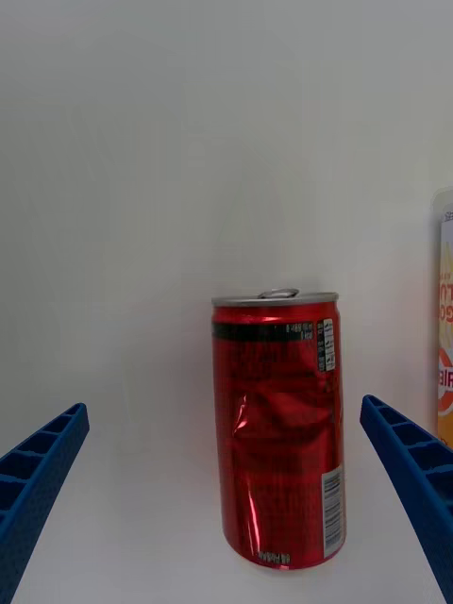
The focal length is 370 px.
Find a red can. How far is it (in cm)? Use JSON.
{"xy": [278, 406], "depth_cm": 13.1}
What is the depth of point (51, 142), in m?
0.163
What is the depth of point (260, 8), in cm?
17.6
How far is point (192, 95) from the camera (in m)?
0.173
